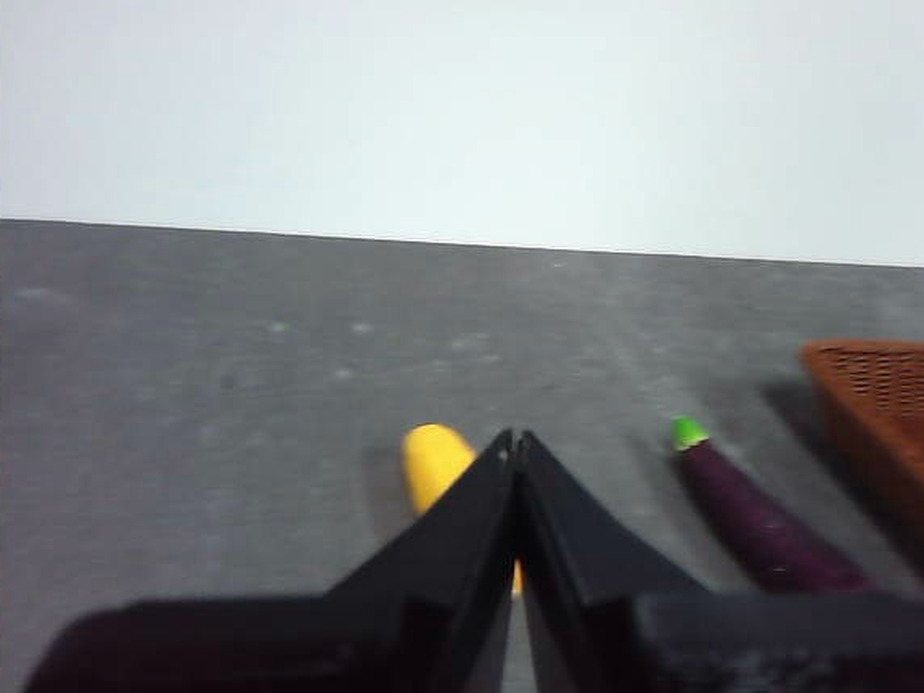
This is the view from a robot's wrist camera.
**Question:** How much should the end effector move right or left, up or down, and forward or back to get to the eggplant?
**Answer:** 14.0 centimeters to the right; 18.7 centimeters down; 23.8 centimeters forward

